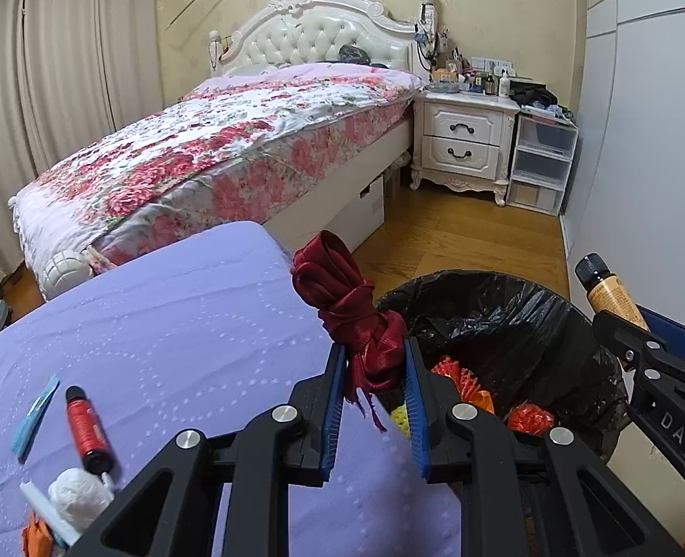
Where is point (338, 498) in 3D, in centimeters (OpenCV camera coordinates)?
(-0.5, 10.4, 12.6)

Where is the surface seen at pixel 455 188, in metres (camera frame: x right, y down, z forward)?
(0.604, -0.489, 1.604)

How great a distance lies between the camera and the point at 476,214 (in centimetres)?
148.9

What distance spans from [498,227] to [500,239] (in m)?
0.102

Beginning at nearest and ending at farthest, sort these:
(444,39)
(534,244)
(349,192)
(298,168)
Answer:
1. (298,168)
2. (349,192)
3. (534,244)
4. (444,39)

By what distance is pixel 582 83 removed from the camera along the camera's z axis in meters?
1.092

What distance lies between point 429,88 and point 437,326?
1551mm

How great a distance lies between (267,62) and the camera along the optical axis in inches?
76.23

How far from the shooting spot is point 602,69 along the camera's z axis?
0.737 metres

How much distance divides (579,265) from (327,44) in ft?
7.143

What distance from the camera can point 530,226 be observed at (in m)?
1.373

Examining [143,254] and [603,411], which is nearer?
[603,411]

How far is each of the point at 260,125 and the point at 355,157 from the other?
0.452 metres

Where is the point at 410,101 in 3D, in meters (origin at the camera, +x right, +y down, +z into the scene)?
(0.310, -0.849, 1.342)

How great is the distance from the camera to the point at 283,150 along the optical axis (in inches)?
29.53

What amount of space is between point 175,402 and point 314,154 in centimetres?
81.6

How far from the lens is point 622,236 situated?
0.588 meters

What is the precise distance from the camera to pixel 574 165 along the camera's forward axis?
4.112 ft

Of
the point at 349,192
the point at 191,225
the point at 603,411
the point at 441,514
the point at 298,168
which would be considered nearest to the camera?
the point at 441,514

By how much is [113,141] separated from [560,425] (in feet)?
5.411

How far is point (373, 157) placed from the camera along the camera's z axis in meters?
1.233

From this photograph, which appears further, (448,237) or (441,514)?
(448,237)

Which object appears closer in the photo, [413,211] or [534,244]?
[534,244]
